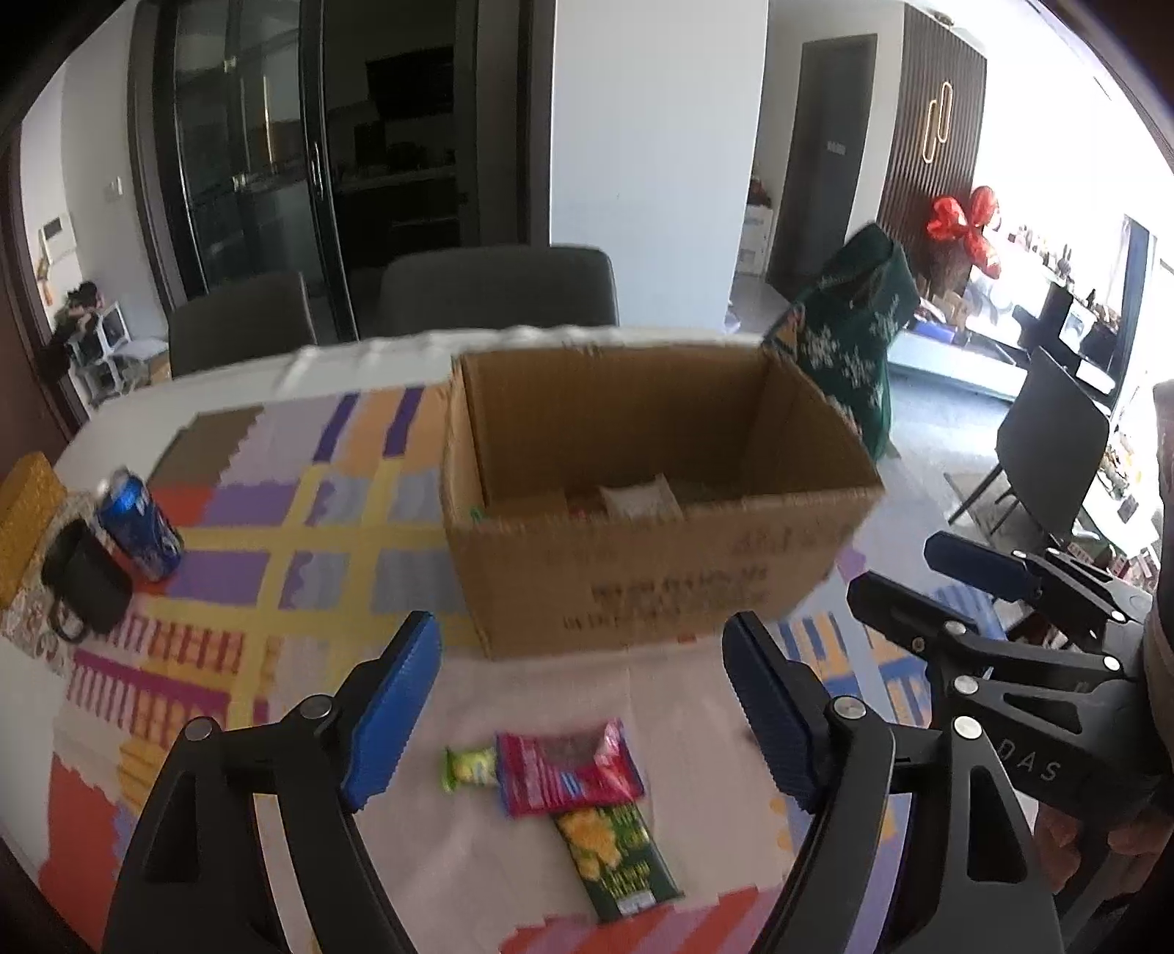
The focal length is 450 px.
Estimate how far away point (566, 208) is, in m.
1.106
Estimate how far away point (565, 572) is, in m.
0.209
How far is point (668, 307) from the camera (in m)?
1.370
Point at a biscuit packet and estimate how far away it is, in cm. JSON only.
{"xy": [625, 875], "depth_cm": 18.4}
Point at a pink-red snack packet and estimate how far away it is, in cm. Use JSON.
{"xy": [580, 770], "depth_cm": 22.7}
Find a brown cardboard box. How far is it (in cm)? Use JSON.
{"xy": [731, 419], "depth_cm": 34.0}
